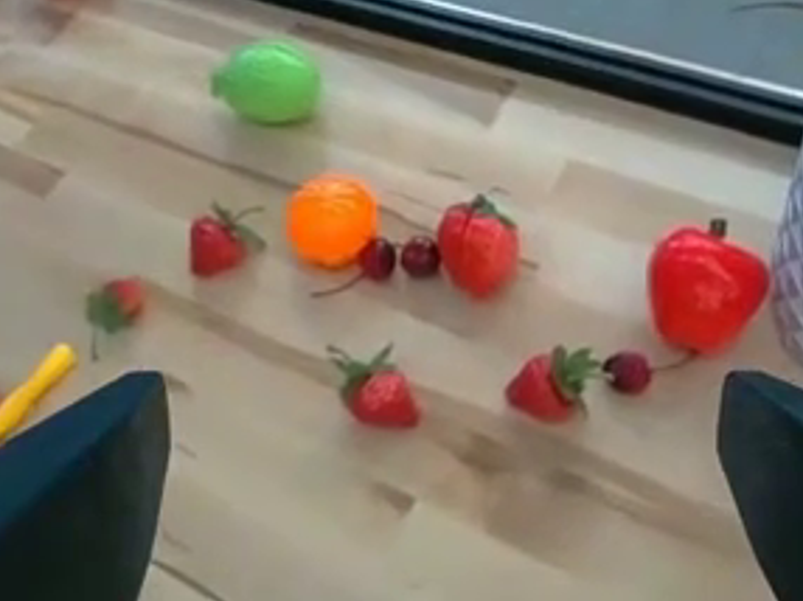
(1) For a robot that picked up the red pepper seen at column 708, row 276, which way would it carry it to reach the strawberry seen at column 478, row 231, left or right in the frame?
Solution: left
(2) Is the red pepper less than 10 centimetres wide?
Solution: Yes
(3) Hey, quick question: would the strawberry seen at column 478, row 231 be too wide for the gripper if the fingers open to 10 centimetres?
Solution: No
